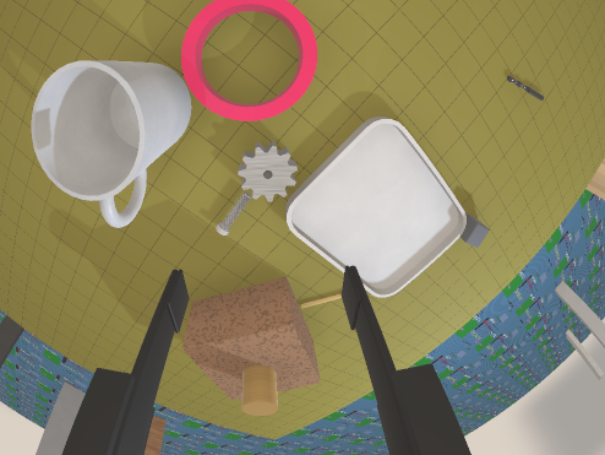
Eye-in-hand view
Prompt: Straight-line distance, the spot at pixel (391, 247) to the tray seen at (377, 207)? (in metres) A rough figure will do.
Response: 0.05 m

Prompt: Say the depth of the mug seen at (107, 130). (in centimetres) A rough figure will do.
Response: 19 cm

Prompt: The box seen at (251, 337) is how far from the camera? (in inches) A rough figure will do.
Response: 10 in

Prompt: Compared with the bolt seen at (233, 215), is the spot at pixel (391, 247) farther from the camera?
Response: Yes

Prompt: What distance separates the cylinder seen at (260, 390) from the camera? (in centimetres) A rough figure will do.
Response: 24 cm

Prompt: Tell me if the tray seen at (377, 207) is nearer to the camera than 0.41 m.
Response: Yes

